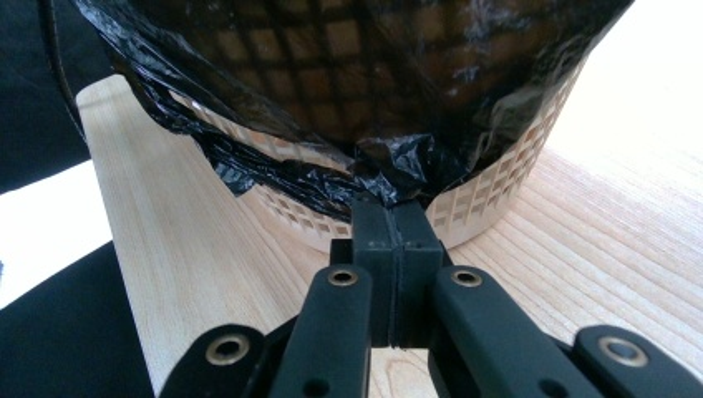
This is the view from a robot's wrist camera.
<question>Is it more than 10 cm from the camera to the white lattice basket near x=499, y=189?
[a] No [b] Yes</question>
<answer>[b] Yes</answer>
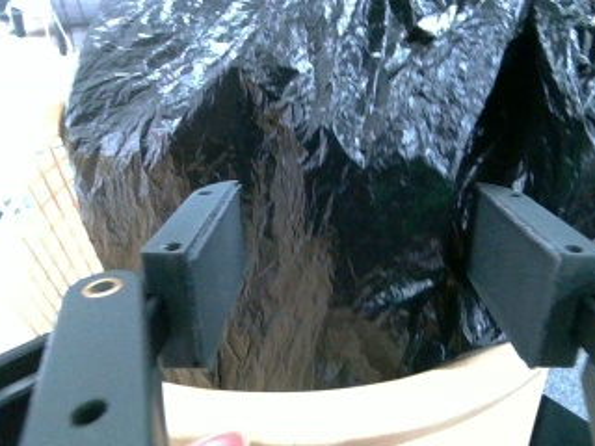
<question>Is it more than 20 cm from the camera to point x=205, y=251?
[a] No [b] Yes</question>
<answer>[a] No</answer>
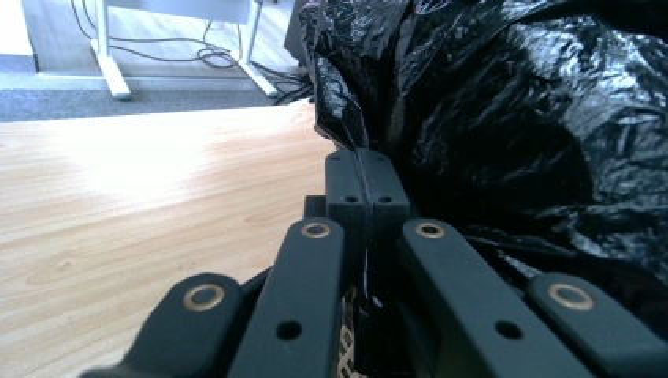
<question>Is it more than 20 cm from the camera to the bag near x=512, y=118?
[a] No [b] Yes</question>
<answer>[a] No</answer>
